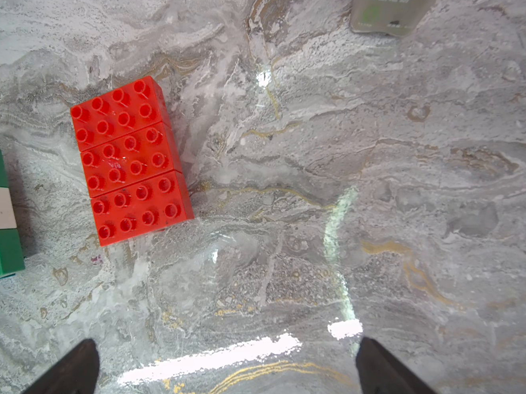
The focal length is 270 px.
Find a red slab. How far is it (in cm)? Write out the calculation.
Position in the image: (128, 109)
Edge pixels: (74, 125), (163, 99)
Apparent span = sqrt((163 - 74)^2 + (125 - 99)^2) = 93 px
Physical span ≈ 6.7 cm
Depth = focal length * physical span / apparent span = 270 * 6.7 / 93 = 19.5 cm
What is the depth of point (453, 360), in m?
0.180
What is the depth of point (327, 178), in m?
0.198
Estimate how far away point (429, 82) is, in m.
0.190
